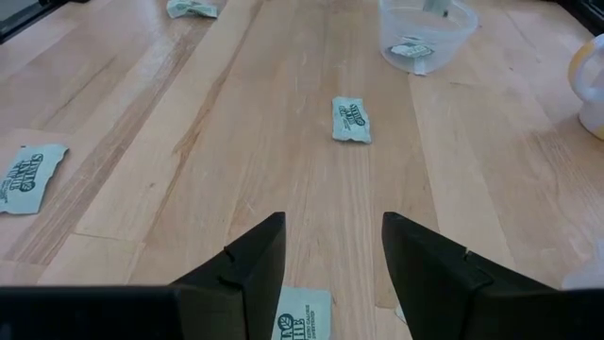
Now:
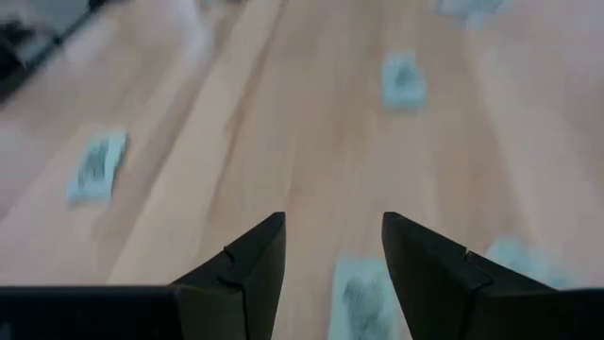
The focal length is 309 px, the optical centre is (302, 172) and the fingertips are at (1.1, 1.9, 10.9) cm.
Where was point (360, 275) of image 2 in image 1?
[297, 305]
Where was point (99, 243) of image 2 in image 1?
[18, 262]
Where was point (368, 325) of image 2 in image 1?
out of view
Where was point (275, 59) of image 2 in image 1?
[233, 83]
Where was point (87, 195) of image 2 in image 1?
[10, 208]
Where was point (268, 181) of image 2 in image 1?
[214, 204]
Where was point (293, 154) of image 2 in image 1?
[242, 178]
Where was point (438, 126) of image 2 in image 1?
[379, 163]
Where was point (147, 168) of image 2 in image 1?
[85, 183]
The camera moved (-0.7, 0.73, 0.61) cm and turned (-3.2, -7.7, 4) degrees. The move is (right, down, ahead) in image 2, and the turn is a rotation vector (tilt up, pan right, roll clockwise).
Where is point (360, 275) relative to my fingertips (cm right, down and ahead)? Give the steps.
In image 1: (297, 305)
Lens distortion: small, but the shift is too small to rely on once the turn is undone
Depth by eye ~ 17.1 cm
Right of the camera = (x - centre x) * depth / focal length = (360 - 302) * 17.1 / 309 = 3.2 cm
Down from the camera = (y - centre y) * depth / focal length = (275 - 172) * 17.1 / 309 = 5.7 cm
From the fingertips = (right, down, depth) - fingertips = (3.2, 5.7, 17.1) - (1.1, 1.9, 10.9) = (2.1, 3.8, 6.2) cm
If I closed now, would that point be between the fingertips? no
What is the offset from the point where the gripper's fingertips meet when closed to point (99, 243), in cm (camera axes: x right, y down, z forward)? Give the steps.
In image 1: (18, 262)
Lens distortion: small
With the camera's turn undone = (18, 262) rotated by (3.2, 7.7, -4) degrees = (95, 251)
Disparity in y = 251 - 243 = 8 px, too small to triangulate
Depth by eye ~ 19.4 cm
Right of the camera ~ -12.9 cm
Down from the camera ~ 4.5 cm
From the fingertips = (right, down, depth) - fingertips = (-12.9, 4.5, 19.4) - (1.1, 1.9, 10.9) = (-14.0, 2.6, 8.5) cm
If I closed now, would that point be between the fingertips? no
